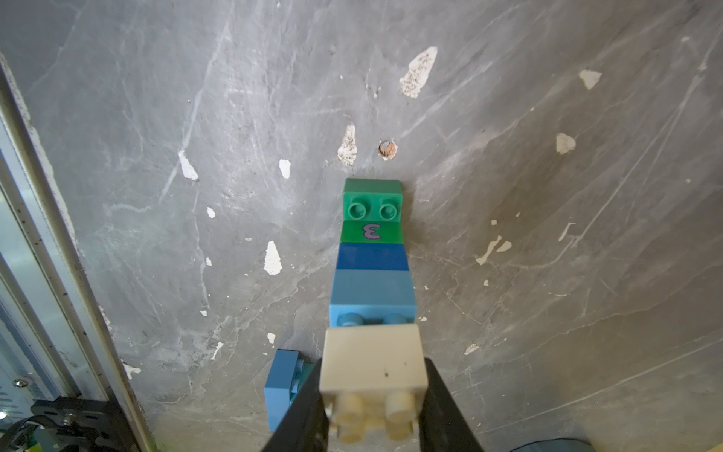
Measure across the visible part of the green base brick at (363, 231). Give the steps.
Physical span ~ 2.9 cm
Edges: (341, 231), (401, 233)
Span in pixels = sqrt((401 - 341)**2 + (233 - 231)**2) = 60 px
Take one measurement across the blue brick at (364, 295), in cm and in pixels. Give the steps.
Physical span ~ 3.1 cm
Edges: (330, 298), (414, 293)
Span in pixels = sqrt((414 - 330)**2 + (298 - 293)**2) = 84 px
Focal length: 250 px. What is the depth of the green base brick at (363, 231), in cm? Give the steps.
Distance = focal length * physical span / span in pixels = 250 * 2.9 / 60 = 12.1 cm
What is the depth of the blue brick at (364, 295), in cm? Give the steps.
Distance = focal length * physical span / span in pixels = 250 * 3.1 / 84 = 9.2 cm
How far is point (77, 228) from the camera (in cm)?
15.8
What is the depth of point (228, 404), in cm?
25.8
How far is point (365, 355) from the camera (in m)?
0.077
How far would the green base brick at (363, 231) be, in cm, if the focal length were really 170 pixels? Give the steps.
Distance = focal length * physical span / span in pixels = 170 * 2.9 / 60 = 8.2 cm
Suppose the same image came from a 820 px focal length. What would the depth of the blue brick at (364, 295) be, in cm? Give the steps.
Distance = focal length * physical span / span in pixels = 820 * 3.1 / 84 = 30.3 cm
